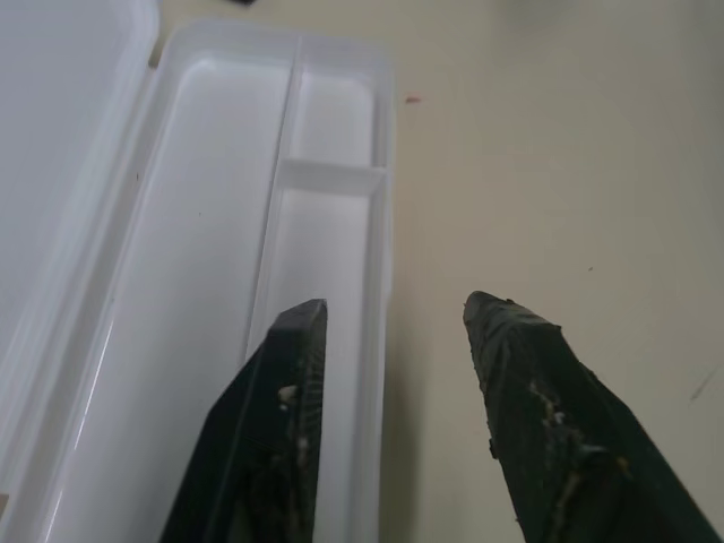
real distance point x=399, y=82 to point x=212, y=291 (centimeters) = 11.5
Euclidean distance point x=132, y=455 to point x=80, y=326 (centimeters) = 3.9
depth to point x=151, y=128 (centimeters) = 15.4
